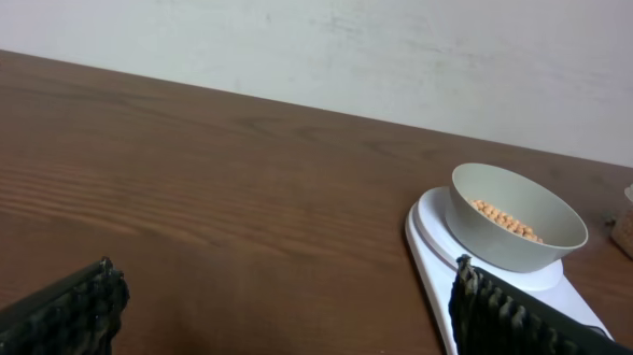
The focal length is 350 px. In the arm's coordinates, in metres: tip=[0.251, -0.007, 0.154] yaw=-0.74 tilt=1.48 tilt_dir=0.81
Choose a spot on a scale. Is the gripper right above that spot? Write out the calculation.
Scale: pixel (437, 249)
Where the gripper would land: below the image
Offset right in the image ~ 0.164 m
Offset up in the image ~ 0.170 m
Image right, in the arm's axes = (cos(yaw), sin(yaw)) = (cos(-0.74), sin(-0.74)) = (0.738, -0.674)
Image up, in the arm's axes = (-sin(yaw), cos(yaw)) = (0.674, 0.738)
Move = offset right * image right + offset up * image up = 0.164 * (0.738, -0.674) + 0.170 * (0.674, 0.738) = (0.236, 0.015) m
Target = tip + move = (0.251, -0.007) + (0.236, 0.015) = (0.487, 0.008) m
Length of the move = sqrt(0.236**2 + 0.015**2) = 0.236 m
Lined up (within 0.02 m)? 0.236 >= 0.02, so no
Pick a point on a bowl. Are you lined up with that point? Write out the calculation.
Bowl: pixel (488, 183)
Where the gripper would land: below the image
Offset right in the image ~ 0.233 m
Offset up in the image ~ 0.243 m
Image right, in the arm's axes = (cos(yaw), sin(yaw)) = (cos(-0.74), sin(-0.74)) = (0.738, -0.674)
Image up, in the arm's axes = (-sin(yaw), cos(yaw)) = (0.674, 0.738)
Move = offset right * image right + offset up * image up = 0.233 * (0.738, -0.674) + 0.243 * (0.674, 0.738) = (0.336, 0.022) m
Target = tip + move = (0.251, -0.007) + (0.336, 0.022) = (0.587, 0.015) m
Length of the move = sqrt(0.336**2 + 0.022**2) = 0.337 m
Lined up (within 0.02 m)? 0.337 >= 0.02, so no
